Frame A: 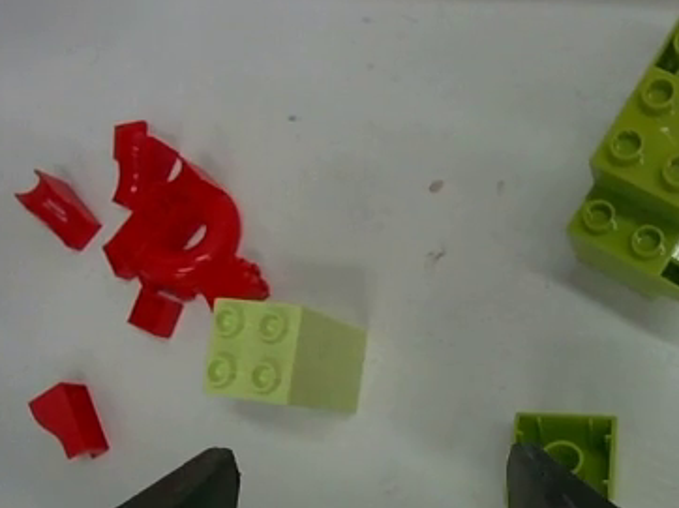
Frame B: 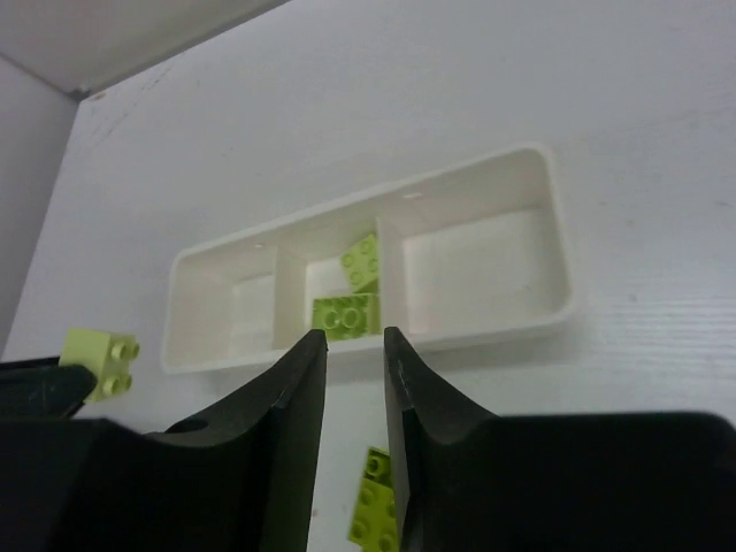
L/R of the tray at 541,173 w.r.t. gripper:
Right
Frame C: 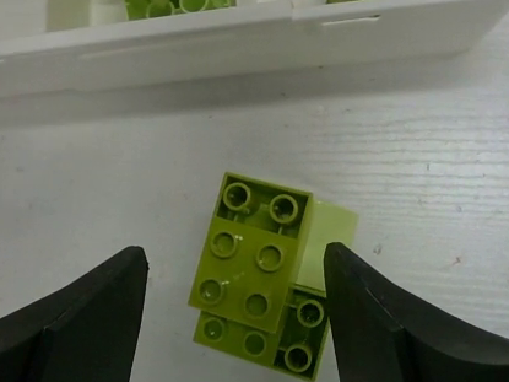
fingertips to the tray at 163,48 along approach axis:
8 centimetres
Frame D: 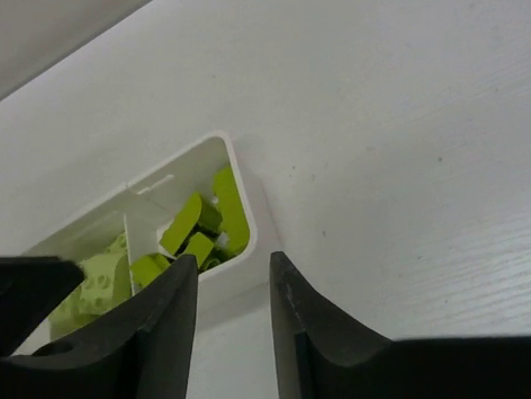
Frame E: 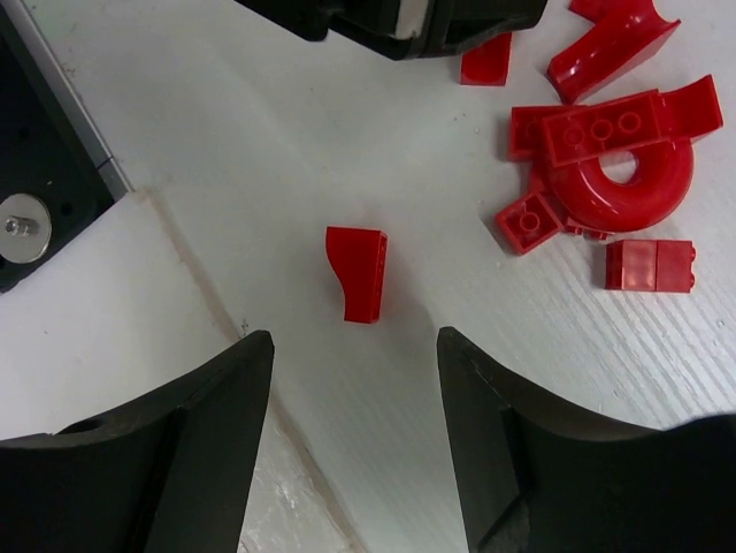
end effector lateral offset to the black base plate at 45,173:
Left 13 centimetres
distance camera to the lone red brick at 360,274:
16 centimetres
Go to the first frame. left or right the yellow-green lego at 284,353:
Left
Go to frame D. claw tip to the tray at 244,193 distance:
12 centimetres
